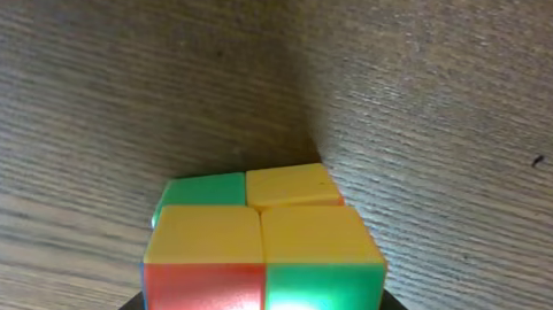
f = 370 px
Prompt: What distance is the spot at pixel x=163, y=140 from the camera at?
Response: 4.6 inches

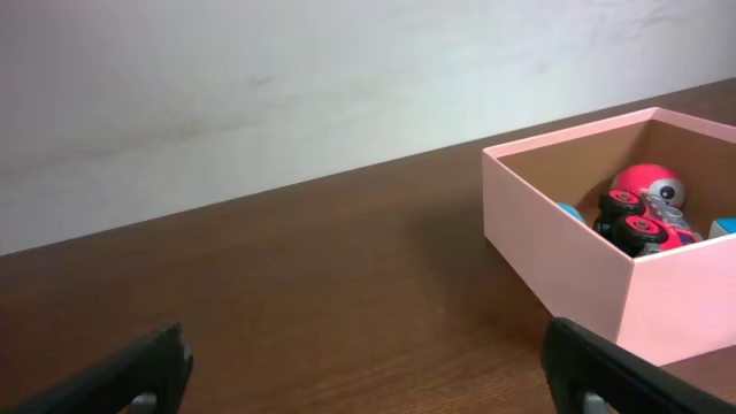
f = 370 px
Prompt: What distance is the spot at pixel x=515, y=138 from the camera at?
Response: 24.8 inches

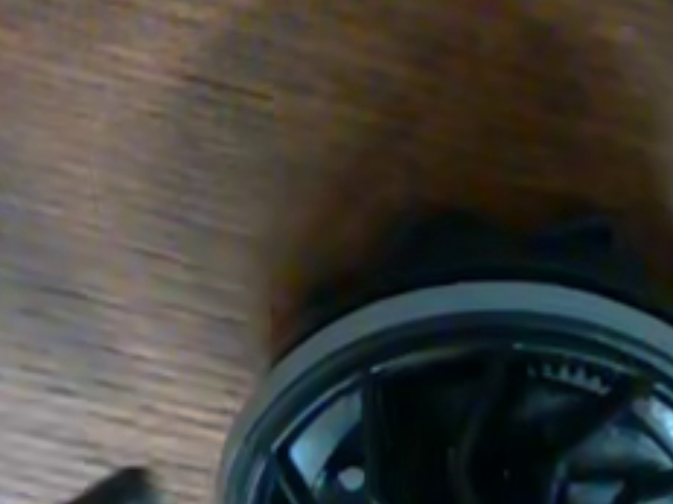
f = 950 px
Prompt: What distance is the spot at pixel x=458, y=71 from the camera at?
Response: 3.6 inches

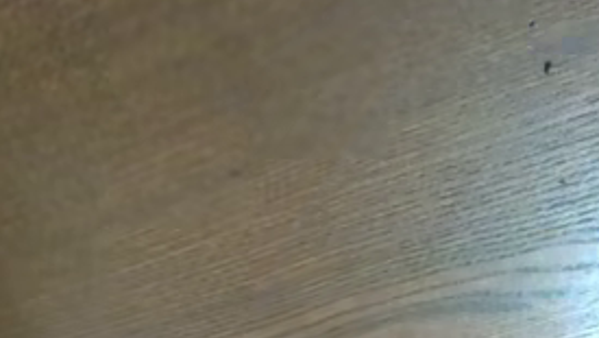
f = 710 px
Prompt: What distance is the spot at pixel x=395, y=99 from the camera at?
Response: 9.6 inches

